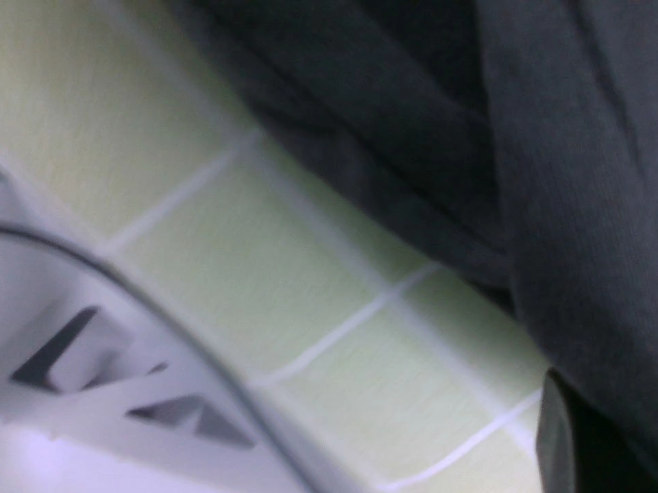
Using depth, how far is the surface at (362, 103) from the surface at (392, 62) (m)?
0.010 m
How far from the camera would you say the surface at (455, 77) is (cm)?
12.2 cm.
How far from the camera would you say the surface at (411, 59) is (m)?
0.121 m.
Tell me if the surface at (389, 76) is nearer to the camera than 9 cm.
no
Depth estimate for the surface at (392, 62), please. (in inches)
I'd estimate 4.8 in.
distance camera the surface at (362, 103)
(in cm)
Close to 12.2 cm.
